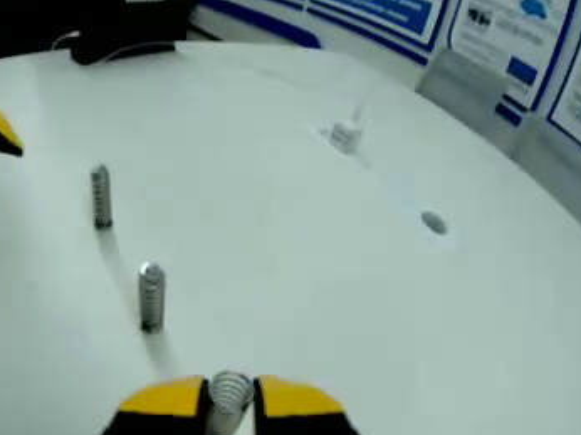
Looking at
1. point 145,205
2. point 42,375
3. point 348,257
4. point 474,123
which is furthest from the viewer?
point 474,123

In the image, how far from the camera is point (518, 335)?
1.004 feet

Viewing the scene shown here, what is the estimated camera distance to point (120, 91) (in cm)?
46.0

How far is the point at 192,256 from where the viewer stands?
26.8cm

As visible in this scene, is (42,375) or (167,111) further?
(167,111)

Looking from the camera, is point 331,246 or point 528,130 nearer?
point 331,246

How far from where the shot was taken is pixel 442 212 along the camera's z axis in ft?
1.46

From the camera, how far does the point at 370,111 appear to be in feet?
2.21

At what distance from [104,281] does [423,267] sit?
29.3 centimetres

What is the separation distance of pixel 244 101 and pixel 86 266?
1.259 ft

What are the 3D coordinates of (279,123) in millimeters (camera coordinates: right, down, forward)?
(-14, -136, 502)

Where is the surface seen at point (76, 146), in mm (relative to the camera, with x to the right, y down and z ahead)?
(-231, -78, 329)

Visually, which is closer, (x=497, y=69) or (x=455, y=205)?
(x=455, y=205)

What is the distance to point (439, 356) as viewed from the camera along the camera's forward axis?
0.26m

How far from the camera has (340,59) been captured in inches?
40.03

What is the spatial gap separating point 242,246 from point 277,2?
3.17 metres

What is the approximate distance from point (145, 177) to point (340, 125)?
0.881ft

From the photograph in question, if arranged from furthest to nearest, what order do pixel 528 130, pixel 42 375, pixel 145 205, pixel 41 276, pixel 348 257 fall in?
pixel 528 130
pixel 348 257
pixel 145 205
pixel 41 276
pixel 42 375

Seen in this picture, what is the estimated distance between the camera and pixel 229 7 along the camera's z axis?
3.29m

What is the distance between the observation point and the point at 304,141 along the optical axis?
476mm

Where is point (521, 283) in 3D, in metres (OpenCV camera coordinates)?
(0.302, 0.083, 0.381)

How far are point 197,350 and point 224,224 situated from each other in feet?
0.41

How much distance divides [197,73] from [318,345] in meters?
0.53
